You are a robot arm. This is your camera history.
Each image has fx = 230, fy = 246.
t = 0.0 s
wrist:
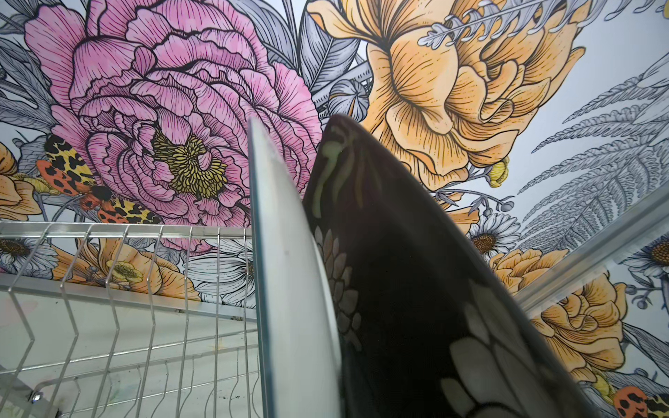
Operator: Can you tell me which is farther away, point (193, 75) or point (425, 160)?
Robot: Point (425, 160).
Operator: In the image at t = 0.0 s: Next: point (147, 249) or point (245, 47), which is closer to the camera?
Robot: Point (245, 47).
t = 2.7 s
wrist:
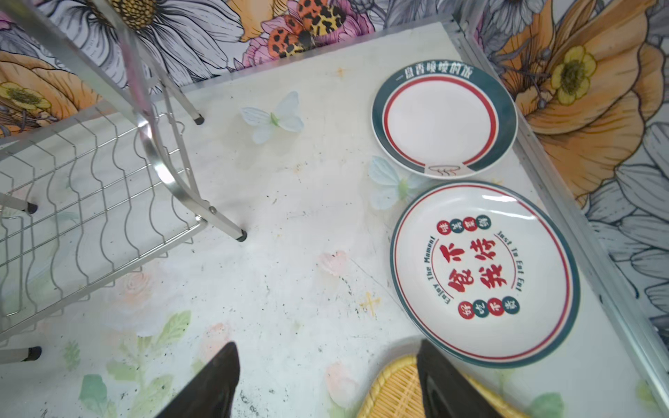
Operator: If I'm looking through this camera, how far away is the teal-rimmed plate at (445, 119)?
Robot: About 36.6 centimeters.
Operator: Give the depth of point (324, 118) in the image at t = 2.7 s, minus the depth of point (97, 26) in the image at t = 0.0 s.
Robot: 16.1 centimeters.
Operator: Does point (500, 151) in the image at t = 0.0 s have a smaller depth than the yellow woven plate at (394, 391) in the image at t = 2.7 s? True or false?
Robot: False.
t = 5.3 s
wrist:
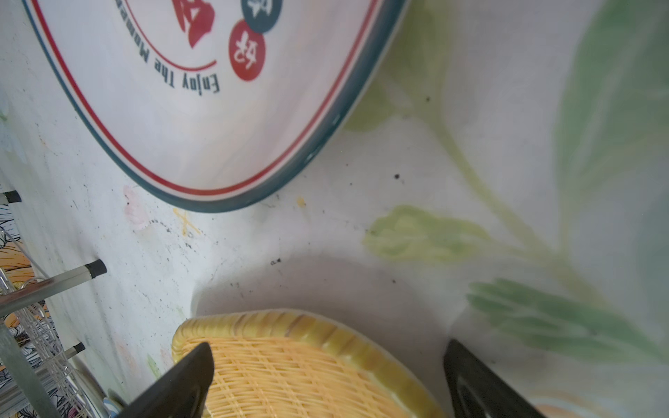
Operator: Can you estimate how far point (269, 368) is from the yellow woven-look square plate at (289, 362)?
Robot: About 2.0 centimeters.
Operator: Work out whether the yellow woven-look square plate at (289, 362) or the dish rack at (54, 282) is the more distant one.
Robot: The dish rack.
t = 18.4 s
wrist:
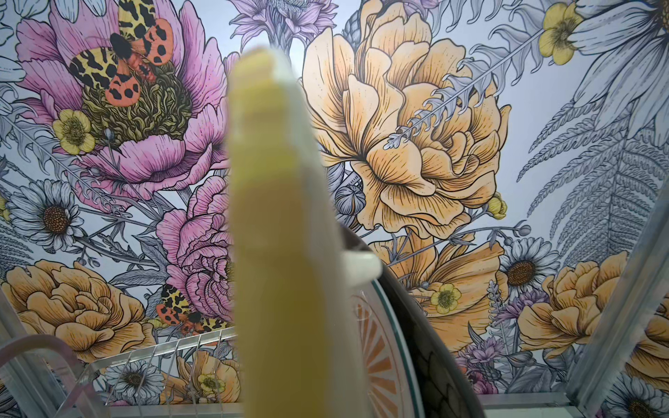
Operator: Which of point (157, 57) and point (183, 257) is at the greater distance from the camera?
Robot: Point (183, 257).
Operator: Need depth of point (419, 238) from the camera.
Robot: About 41.6 centimeters.
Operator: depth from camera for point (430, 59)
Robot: About 33.0 centimeters.
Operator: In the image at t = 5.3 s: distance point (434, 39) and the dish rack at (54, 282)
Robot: About 36.0 centimeters.
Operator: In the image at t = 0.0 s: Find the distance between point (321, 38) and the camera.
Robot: About 24.8 centimeters.
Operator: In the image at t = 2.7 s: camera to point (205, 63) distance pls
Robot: About 44.7 centimeters.
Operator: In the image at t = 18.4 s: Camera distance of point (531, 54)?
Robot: About 32.9 centimeters.
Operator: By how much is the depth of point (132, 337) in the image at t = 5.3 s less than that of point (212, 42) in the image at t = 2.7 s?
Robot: 11.1 centimeters.
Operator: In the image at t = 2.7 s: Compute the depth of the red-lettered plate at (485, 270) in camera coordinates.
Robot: About 29.2 centimeters.
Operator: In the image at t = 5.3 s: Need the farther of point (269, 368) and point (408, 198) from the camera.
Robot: Point (269, 368).
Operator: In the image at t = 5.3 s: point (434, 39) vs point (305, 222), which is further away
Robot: Point (305, 222).
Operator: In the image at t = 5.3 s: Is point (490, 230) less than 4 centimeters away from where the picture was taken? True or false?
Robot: False.
